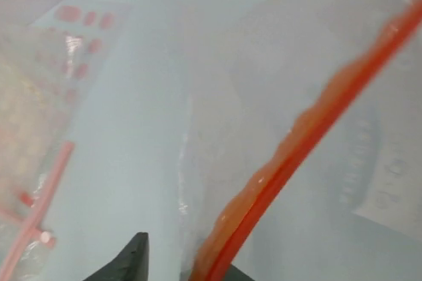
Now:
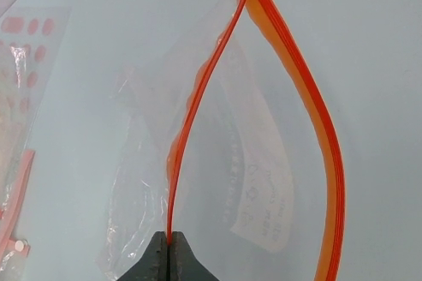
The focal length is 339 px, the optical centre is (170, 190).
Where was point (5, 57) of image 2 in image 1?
[56, 45]
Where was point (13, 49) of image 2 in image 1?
[66, 38]
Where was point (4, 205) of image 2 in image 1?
[35, 193]
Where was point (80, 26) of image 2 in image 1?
[141, 25]
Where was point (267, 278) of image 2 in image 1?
out of view
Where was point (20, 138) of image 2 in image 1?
[61, 128]
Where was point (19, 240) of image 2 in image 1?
[46, 231]
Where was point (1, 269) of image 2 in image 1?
[23, 257]
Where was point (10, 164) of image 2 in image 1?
[47, 153]
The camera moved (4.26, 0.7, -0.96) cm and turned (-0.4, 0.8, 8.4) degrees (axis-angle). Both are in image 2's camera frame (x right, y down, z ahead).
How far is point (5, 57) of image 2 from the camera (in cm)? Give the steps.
In image 1: (56, 45)
Lens distortion: small
Corrected for the turn = (56, 45) rotated by (0.4, -0.8, -8.4) degrees = (30, 60)
Shift in x = 30 - 5 = 25 px
Pixels from centre = 30 - 170 = -140 px
Depth = (focal length × move right - pixels from centre × move ahead) / shift = (339 × 4.26 - (-140) × (-0.96)) / 25 = (1444.14 - 134.4) / 25 = 1309.74 / 25 = 52.4 cm
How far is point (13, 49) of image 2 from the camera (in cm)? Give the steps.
In image 1: (66, 38)
Lens distortion: small
Corrected for the turn = (66, 38) rotated by (0.4, -0.8, -8.4) degrees = (39, 52)
Shift in x = 39 - 13 = 26 px
Pixels from centre = 39 - 170 = -131 px
Depth = (focal length × move right - pixels from centre × move ahead) / shift = (339 × 4.26 - (-131) × (-0.96)) / 26 = (1444.14 - 125.76) / 26 = 1318.38 / 26 = 50.7 cm
